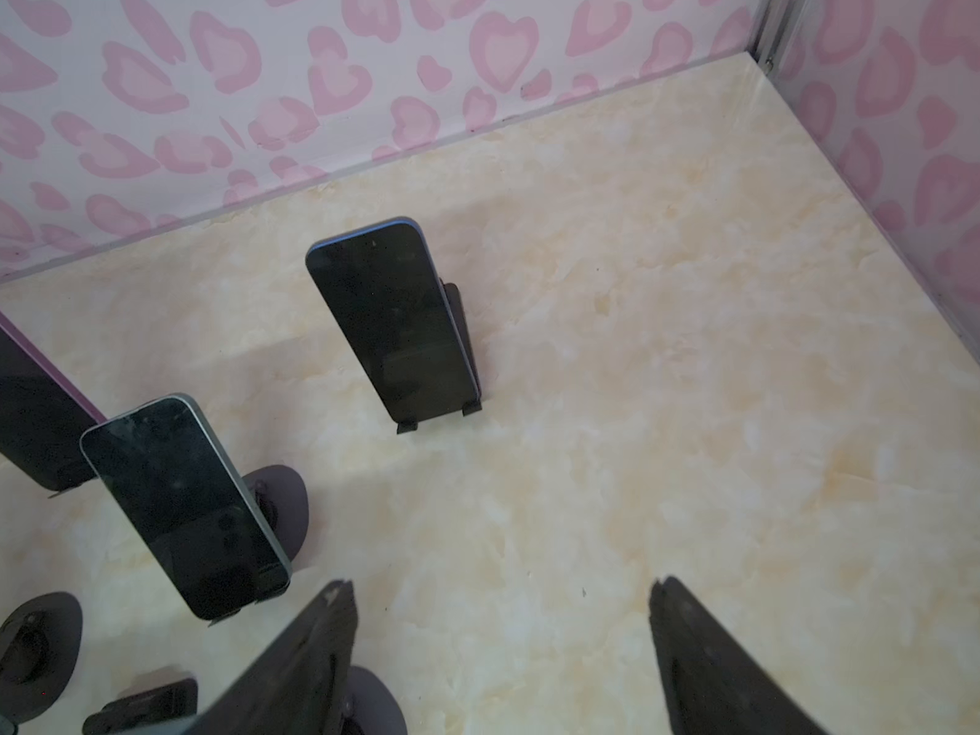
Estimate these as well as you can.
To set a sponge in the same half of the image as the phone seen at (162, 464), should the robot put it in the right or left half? left
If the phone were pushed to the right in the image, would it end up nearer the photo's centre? yes
